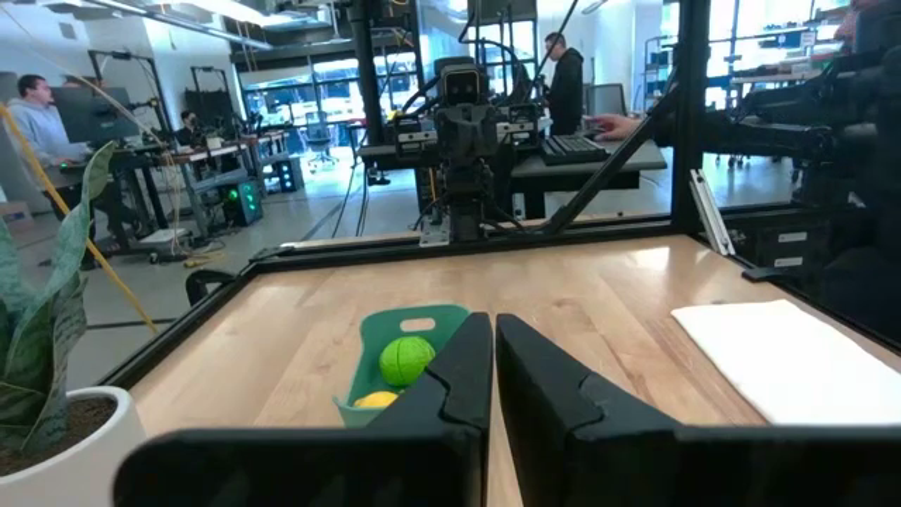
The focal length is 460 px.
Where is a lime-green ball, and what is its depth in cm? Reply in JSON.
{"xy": [404, 358], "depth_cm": 39.3}
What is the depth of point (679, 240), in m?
0.71
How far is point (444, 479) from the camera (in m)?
0.04
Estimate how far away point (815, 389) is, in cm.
35.3
